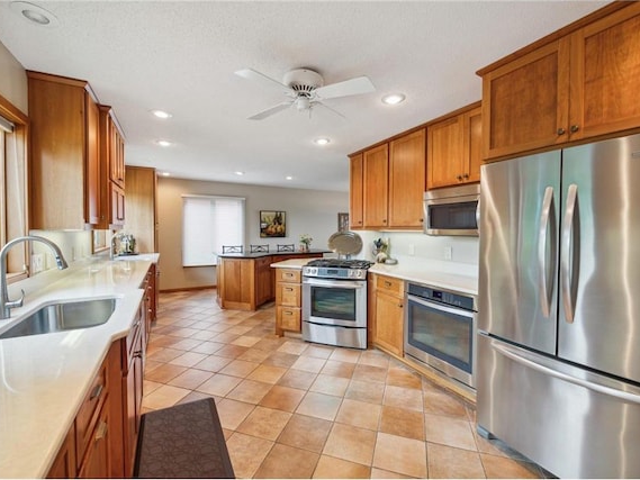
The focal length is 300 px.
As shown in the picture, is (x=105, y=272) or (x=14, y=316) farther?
(x=105, y=272)

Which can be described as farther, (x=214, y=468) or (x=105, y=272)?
(x=105, y=272)

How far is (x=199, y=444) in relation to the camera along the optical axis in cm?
183

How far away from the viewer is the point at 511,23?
1.50m

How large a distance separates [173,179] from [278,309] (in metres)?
3.92

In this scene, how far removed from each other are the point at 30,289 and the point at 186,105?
1679 millimetres

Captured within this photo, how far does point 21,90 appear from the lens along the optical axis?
6.22 feet

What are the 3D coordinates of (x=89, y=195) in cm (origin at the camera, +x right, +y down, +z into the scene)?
(-168, -33, 219)

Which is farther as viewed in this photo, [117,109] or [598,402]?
[117,109]

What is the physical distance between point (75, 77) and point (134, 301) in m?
1.57

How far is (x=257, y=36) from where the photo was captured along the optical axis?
5.20 feet

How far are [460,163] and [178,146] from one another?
3231mm

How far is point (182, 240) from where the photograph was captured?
6158 mm

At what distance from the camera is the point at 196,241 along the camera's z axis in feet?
20.6

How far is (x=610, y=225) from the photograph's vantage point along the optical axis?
134 cm

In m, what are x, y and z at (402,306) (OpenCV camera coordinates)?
(0.78, 0.63, 2.88)

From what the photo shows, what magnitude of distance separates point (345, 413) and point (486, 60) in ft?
8.13

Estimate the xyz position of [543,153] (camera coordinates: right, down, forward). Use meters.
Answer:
(1.16, -0.45, 1.57)

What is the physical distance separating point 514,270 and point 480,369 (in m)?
0.69

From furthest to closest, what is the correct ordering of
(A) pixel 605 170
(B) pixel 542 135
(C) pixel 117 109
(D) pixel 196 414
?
1. (C) pixel 117 109
2. (D) pixel 196 414
3. (B) pixel 542 135
4. (A) pixel 605 170

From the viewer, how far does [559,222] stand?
1486 millimetres

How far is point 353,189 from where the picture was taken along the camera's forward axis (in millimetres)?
4062

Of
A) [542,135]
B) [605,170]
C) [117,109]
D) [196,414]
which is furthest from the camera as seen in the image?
[117,109]
